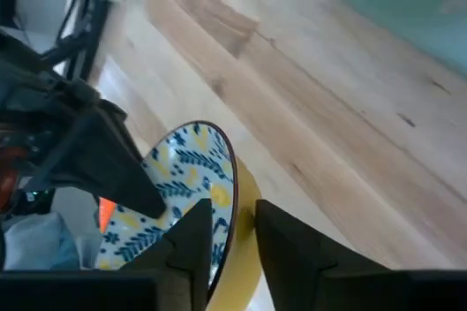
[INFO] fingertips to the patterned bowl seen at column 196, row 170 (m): 0.057
